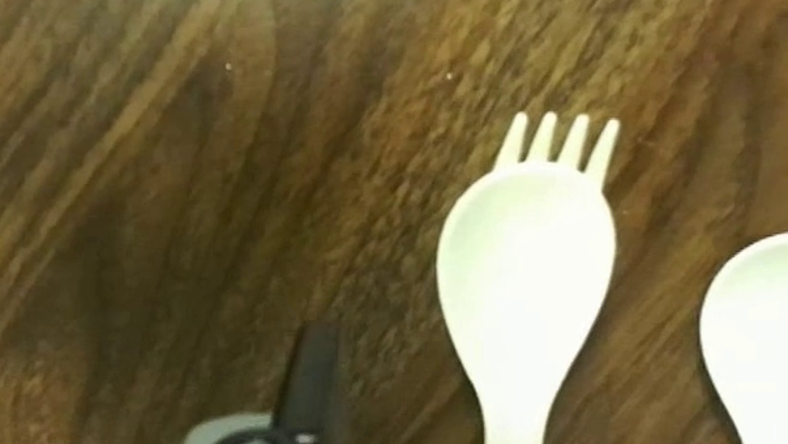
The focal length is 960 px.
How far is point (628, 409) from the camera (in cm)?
22.3
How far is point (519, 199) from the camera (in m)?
0.203
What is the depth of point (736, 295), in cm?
21.4
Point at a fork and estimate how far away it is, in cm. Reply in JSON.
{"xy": [529, 243], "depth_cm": 20.5}
